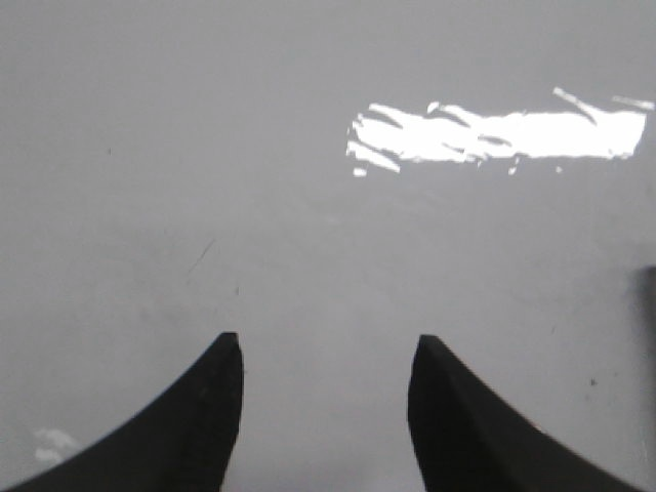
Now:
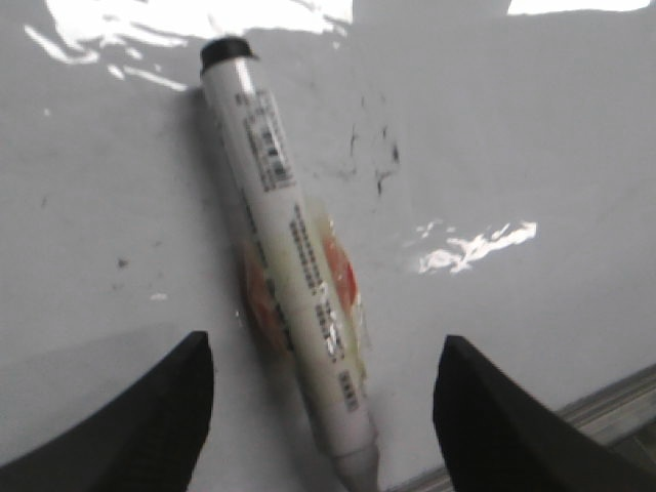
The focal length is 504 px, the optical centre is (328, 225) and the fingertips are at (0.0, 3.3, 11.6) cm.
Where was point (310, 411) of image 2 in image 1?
out of view
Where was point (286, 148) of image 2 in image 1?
out of view
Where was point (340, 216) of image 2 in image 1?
out of view
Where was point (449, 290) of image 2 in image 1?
out of view
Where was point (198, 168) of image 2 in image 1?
[647, 324]
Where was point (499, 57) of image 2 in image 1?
out of view
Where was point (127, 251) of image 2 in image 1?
[597, 375]
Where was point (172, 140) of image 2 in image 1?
[631, 301]
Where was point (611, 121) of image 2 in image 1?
out of view
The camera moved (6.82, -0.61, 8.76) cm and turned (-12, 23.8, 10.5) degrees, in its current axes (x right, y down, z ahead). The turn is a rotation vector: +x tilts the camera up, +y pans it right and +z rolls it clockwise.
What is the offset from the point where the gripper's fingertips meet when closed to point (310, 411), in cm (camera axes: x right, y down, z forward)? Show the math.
Match in image 1: out of view, so can't triangulate
Depth by eye ≈ 12.8 cm
Right of the camera = (x − centre x) × depth / focal length = (310 − 328) × 12.8 / 504 = -0.5 cm
Down from the camera = (y − centre y) × depth / focal length = (411 − 225) × 12.8 / 504 = 4.7 cm
Offset = (right, down, depth) − fingertips = (-0.5, 4.7, 12.8) − (0.0, 3.3, 11.6) = (-0.5, 1.4, 1.2) cm
If I closed now, would that point be between the fingertips? maybe
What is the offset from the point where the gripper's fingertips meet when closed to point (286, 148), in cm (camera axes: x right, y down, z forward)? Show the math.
Match in image 1: out of view, so can't triangulate
Depth by eye ≈ 12.9 cm
Right of the camera = (x − centre x) × depth / focal length = (286 − 328) × 12.9 / 504 = -1.1 cm
Down from the camera = (y − centre y) × depth / focal length = (148 − 225) × 12.9 / 504 = -2.0 cm
Offset = (right, down, depth) − fingertips = (-1.1, -2.0, 12.9) − (0.0, 3.3, 11.6) = (-1.1, -5.3, 1.3) cm
If I closed now, would that point be between the fingertips? no
